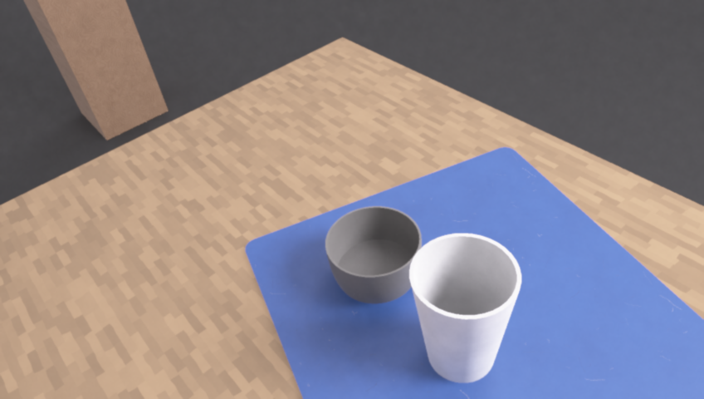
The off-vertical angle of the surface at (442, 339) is 6 deg.
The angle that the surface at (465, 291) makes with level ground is 83 deg.
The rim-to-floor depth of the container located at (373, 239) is 4.4 cm.
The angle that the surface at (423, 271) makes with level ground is 83 deg.
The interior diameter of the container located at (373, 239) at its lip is 9.2 cm.
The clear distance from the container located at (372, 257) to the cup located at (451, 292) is 4.3 cm.
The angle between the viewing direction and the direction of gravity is 48 deg.
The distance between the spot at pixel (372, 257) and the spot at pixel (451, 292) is 12.1 cm.
